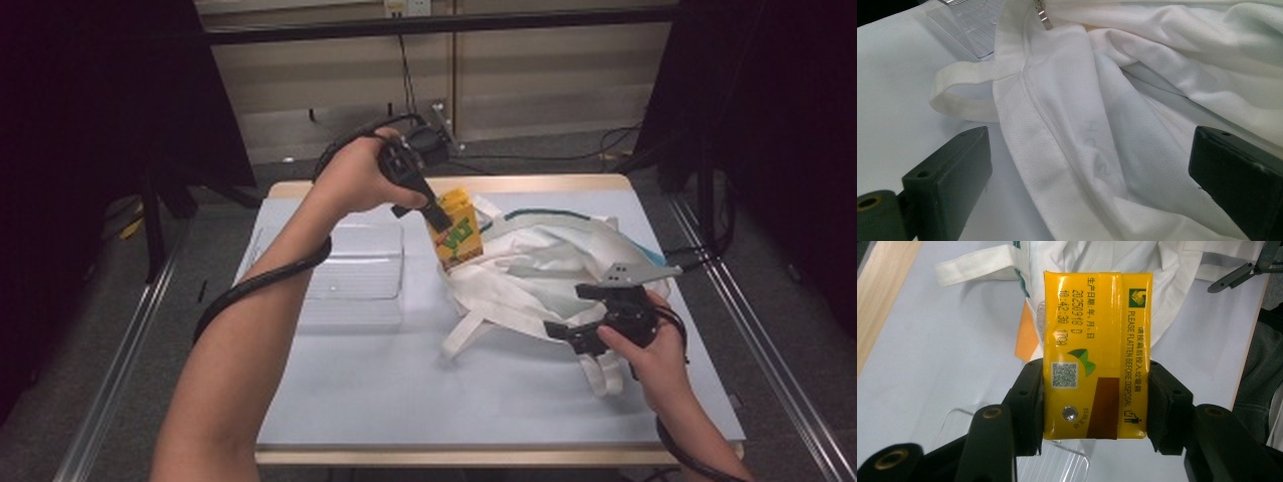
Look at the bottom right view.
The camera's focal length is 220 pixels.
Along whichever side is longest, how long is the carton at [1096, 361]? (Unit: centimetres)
6.5 centimeters
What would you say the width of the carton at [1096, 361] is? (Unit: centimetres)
4.2 centimeters
